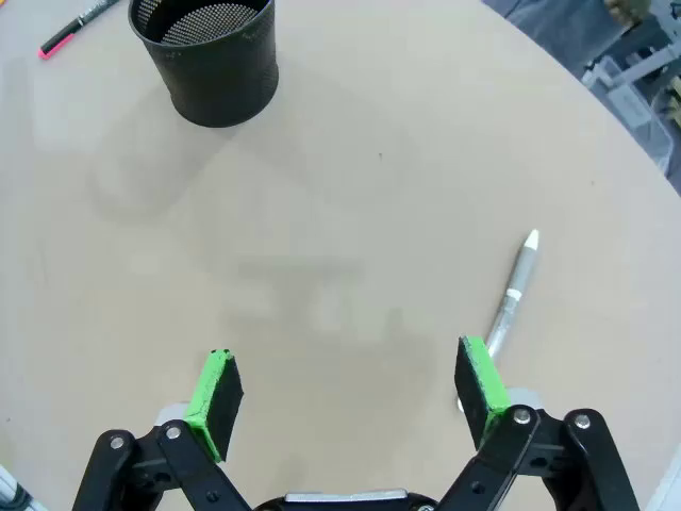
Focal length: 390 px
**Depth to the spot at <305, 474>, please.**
Somewhere near 23.8 centimetres.

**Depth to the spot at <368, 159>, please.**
Somewhere near 26.2 centimetres.

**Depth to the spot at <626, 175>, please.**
Somewhere near 29.8 centimetres.

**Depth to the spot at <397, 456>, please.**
Somewhere near 24.7 centimetres.

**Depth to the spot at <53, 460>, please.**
Somewhere near 21.0 centimetres.

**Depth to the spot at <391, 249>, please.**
Somewhere near 25.8 centimetres.

